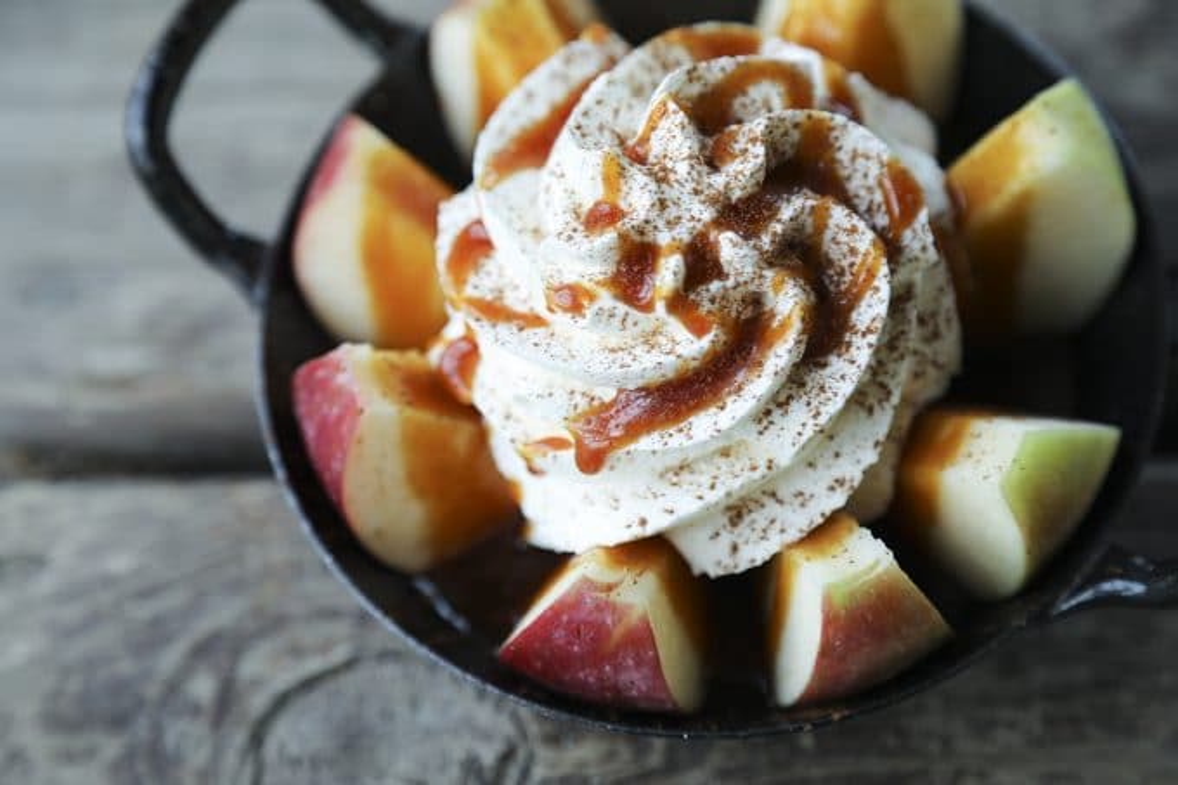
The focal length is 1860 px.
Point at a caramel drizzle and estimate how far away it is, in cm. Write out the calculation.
Position in the image: (667, 397)
Opposite edges: (576, 453), (775, 331)
Apparent size = sqrt((775 - 576)**2 + (453 - 331)**2) = 233 px
Actual size ~ 3.8 cm
Depth = focal length * actual size / apparent size = 1860 * 3.8 / 233 = 30.3 cm
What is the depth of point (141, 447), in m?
0.39
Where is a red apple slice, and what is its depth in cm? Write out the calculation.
Position in the image: (371, 241)
Opposite edges: (355, 116), (381, 347)
Apparent size = sqrt((381 - 355)**2 + (347 - 116)**2) = 232 px
Actual size ~ 4.2 cm
Depth = focal length * actual size / apparent size = 1860 * 4.2 / 232 = 33.7 cm
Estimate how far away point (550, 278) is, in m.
0.30
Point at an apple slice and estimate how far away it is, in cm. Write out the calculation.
Position in the image: (1043, 215)
Opposite edges: (1029, 331), (1061, 82)
Apparent size = sqrt((1061 - 1029)**2 + (331 - 82)**2) = 251 px
Actual size ~ 4.3 cm
Depth = focal length * actual size / apparent size = 1860 * 4.3 / 251 = 31.9 cm
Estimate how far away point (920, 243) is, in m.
0.30
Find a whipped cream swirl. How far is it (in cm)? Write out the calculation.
Position in the image: (697, 290)
Opposite edges: (692, 565), (723, 25)
Apparent size = sqrt((723 - 692)**2 + (565 - 25)**2) = 541 px
Actual size ~ 8.9 cm
Depth = focal length * actual size / apparent size = 1860 * 8.9 / 541 = 30.6 cm
